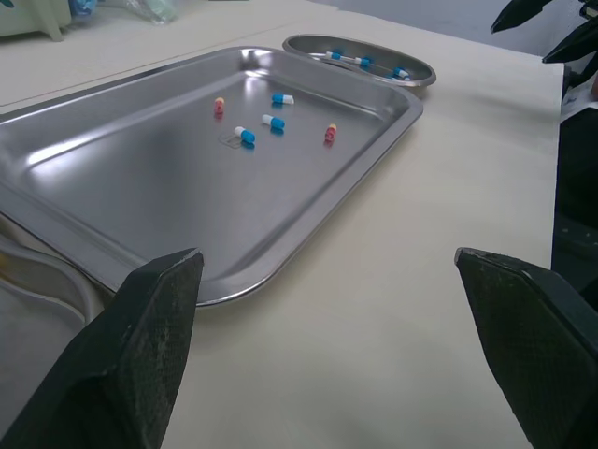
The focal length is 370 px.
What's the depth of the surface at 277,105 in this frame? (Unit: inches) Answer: 13 inches or so.
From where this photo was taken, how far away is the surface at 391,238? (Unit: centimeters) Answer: 22 centimeters from the camera.
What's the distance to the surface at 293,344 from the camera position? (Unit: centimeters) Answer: About 16 centimeters.
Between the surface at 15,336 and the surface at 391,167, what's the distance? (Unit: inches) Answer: roughly 10 inches
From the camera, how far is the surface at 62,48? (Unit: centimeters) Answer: 39 centimeters from the camera.
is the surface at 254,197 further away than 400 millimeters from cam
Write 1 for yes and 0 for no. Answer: 0
